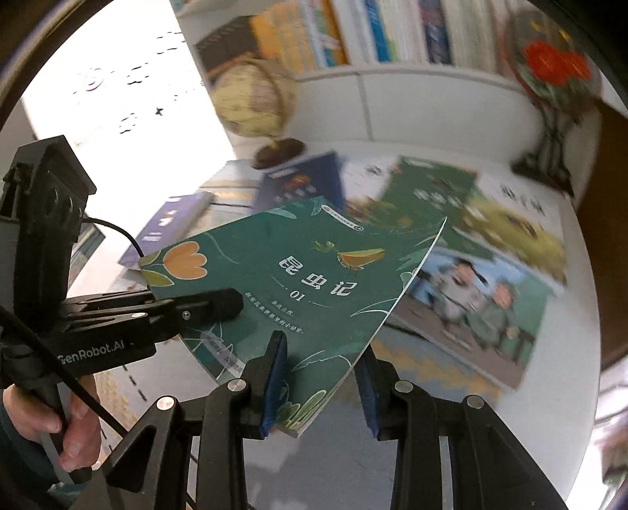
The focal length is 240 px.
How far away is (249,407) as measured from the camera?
0.07m

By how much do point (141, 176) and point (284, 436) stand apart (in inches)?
71.03

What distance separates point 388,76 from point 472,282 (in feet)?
1.38

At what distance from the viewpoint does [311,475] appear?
0.15m

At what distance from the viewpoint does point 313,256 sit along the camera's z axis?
0.551ft

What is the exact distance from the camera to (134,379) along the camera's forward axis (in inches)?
9.67

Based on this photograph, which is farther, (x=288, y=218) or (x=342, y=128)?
(x=342, y=128)

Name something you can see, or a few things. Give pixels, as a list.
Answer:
- table (556, 366)

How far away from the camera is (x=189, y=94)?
4.174 feet

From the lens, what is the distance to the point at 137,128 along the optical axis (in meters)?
1.07

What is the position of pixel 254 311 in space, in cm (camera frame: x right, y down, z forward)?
(-3.6, 1.9, 13.5)

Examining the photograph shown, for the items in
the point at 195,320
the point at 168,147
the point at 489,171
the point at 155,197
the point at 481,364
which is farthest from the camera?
the point at 168,147

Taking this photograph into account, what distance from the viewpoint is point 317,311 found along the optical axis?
129 millimetres

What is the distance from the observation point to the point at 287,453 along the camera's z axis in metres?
0.17

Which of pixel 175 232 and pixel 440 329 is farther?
pixel 175 232

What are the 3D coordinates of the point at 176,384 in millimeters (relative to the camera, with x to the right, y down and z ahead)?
(-167, 127, 232)

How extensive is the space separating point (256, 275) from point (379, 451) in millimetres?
169

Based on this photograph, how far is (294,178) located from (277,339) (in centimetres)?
38.0
